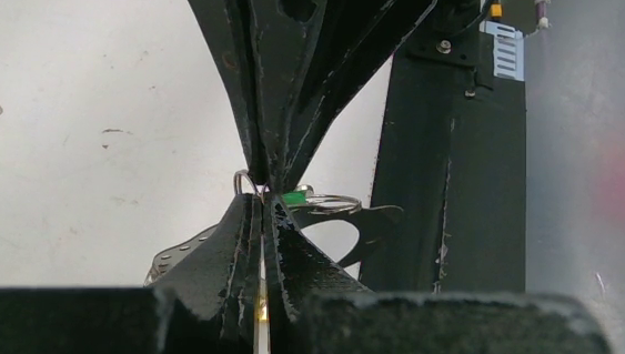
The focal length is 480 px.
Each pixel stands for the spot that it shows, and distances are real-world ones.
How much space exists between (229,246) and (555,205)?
398 millimetres

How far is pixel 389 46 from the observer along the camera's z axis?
14.2 centimetres

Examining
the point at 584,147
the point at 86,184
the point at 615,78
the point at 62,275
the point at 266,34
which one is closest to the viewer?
the point at 266,34

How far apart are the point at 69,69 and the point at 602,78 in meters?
0.517

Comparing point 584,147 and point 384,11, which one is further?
point 584,147

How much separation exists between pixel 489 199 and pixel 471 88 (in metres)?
0.113

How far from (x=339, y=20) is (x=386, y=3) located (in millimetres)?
13

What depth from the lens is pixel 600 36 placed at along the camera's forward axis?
0.518 meters

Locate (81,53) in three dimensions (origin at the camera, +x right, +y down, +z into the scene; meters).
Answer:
(-0.220, -0.117, 0.434)

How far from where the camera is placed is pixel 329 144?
16.81 inches

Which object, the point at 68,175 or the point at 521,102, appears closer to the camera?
the point at 68,175

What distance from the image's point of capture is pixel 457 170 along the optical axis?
1.415 ft

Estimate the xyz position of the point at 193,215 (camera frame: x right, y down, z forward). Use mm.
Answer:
(-96, 31, 385)

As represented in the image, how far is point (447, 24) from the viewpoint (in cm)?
48.8

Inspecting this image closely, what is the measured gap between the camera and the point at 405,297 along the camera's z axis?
3.5 cm

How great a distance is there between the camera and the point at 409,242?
39.8 cm

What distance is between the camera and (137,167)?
0.396 m

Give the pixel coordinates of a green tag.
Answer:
[296, 198]
